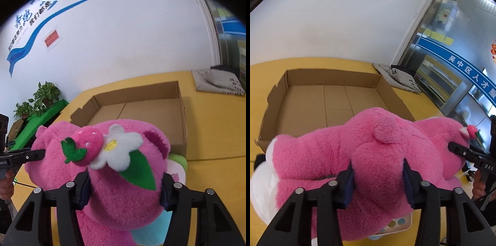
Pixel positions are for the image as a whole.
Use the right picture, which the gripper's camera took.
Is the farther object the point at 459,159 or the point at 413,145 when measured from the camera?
the point at 459,159

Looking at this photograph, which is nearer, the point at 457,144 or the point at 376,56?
the point at 457,144

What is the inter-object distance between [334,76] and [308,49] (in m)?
0.507

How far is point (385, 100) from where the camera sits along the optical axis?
1.706ft

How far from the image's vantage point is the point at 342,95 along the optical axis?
45.4 centimetres

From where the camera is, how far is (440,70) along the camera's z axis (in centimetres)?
73.8

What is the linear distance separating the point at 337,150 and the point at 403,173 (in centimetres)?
8.0

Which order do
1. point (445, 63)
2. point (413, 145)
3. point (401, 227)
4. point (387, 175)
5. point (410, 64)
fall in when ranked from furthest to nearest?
1. point (410, 64)
2. point (445, 63)
3. point (401, 227)
4. point (413, 145)
5. point (387, 175)

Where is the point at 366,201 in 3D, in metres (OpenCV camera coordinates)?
(-0.007, 0.077, 0.096)

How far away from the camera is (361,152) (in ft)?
0.367

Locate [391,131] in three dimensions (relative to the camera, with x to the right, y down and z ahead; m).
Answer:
(0.019, 0.008, 0.117)

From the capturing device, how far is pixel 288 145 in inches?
4.49

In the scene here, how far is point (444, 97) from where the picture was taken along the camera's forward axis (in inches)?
29.38

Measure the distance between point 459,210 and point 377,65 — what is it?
3.302 feet

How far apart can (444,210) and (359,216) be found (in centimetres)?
35.7

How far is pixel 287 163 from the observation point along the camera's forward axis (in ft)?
0.328

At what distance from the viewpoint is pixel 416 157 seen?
115 mm

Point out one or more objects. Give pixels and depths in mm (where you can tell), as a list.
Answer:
- white plush (261, 193)
- phone case (399, 225): 147 mm
- grey cloth bag (399, 77): 748 mm
- big pink plush bear (373, 151): 110 mm
